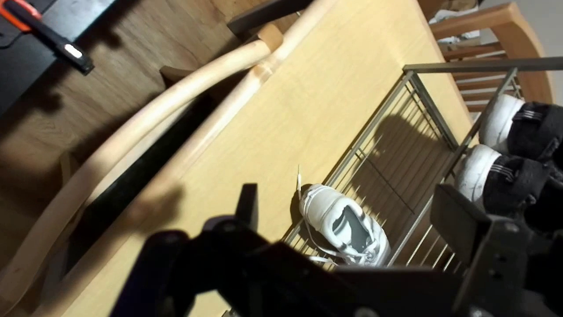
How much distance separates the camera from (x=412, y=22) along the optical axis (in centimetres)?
68.3

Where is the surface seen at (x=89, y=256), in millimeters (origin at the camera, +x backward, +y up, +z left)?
(-466, -139, 281)

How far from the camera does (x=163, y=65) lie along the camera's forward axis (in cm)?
113.5

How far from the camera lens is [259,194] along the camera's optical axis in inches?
22.92

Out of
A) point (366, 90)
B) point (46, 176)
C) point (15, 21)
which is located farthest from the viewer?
point (46, 176)

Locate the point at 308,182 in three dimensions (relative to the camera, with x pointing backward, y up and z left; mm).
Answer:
(-634, -46, -47)

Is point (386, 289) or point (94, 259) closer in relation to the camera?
point (386, 289)

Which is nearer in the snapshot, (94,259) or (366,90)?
(94,259)

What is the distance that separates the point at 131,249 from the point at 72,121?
742 millimetres

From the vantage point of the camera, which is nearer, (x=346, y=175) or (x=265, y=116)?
(x=265, y=116)

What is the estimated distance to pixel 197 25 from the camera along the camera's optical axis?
1.173m

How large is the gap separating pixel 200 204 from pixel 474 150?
41.6 centimetres

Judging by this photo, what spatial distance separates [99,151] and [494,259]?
362 millimetres

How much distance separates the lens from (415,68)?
2.145 feet

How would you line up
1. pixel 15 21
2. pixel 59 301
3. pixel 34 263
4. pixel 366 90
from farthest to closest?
pixel 366 90, pixel 59 301, pixel 15 21, pixel 34 263

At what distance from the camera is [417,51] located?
0.707 m

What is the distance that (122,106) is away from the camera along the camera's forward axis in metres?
1.088

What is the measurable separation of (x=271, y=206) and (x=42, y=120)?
2.750ft

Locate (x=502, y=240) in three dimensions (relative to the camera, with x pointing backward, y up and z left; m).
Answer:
(-0.106, -0.027, -0.072)

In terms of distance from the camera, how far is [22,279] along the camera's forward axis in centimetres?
32.8

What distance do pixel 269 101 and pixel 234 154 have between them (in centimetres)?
11.0

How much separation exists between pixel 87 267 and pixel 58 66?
79.9 centimetres

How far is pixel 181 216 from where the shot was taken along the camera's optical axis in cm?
51.7
